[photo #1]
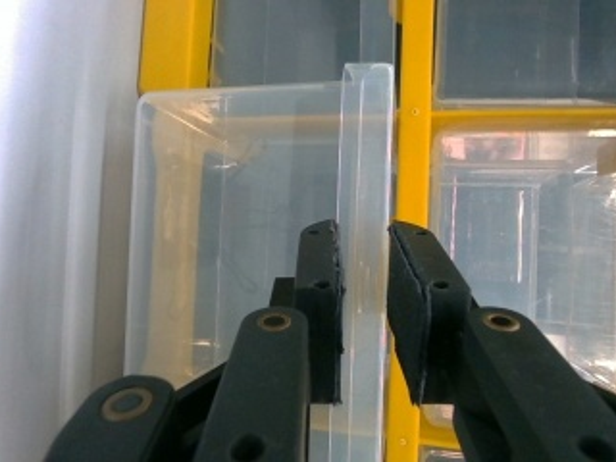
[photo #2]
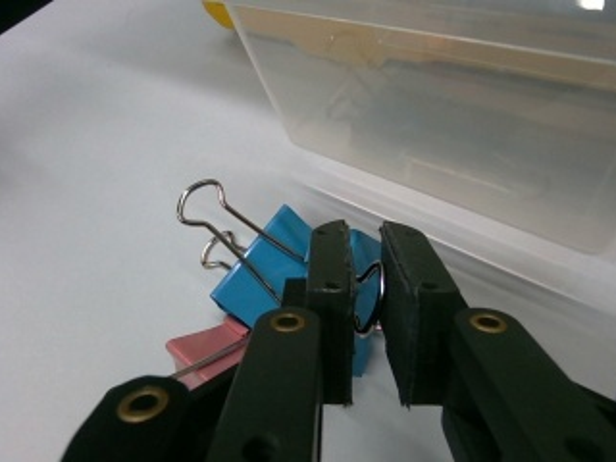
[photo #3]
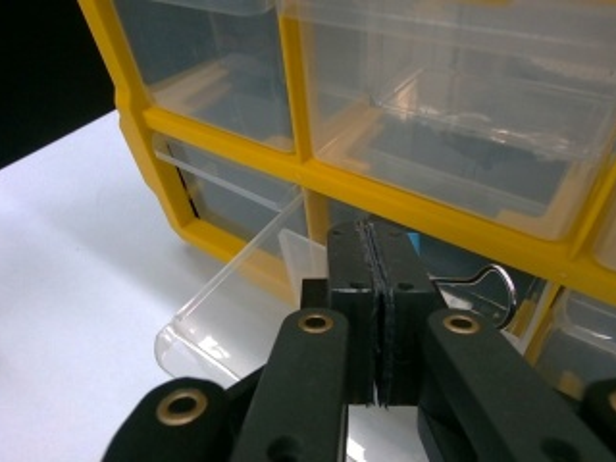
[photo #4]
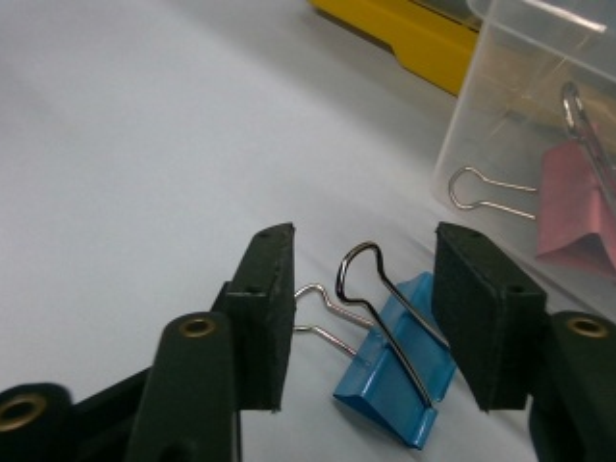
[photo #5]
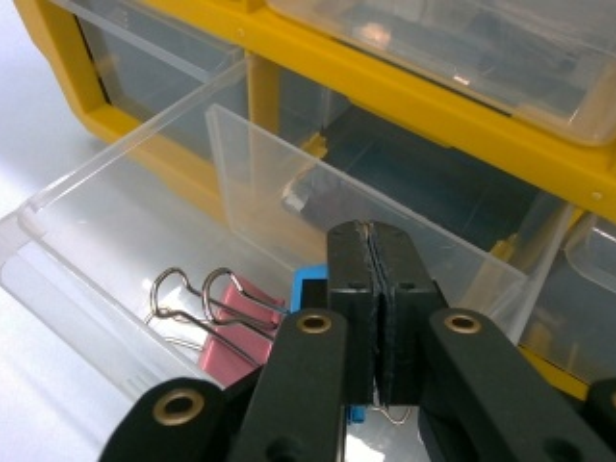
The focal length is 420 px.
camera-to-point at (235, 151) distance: 0.15 metres
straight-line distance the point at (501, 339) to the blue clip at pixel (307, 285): 0.04 metres
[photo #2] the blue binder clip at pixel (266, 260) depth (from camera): 0.14 metres
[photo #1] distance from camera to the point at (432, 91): 0.16 metres
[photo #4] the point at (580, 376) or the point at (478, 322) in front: The point at (580, 376)
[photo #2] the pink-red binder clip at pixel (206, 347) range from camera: 0.13 metres
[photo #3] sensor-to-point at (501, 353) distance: 0.06 metres
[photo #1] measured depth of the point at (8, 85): 0.12 metres
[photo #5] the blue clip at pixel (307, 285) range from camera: 0.10 metres
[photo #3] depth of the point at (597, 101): 0.11 metres
